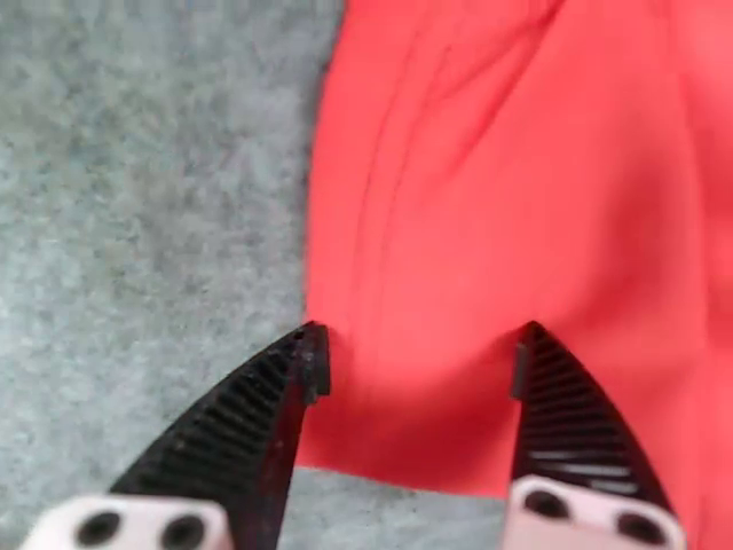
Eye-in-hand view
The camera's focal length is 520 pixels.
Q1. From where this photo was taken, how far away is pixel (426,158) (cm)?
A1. 10.2cm

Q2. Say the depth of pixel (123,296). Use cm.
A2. 12.2cm

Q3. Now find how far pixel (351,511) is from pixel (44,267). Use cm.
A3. 10.5cm

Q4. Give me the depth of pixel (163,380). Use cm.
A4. 13.3cm

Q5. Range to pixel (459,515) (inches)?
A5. 5.9in

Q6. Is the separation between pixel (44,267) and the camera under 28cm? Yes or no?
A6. yes

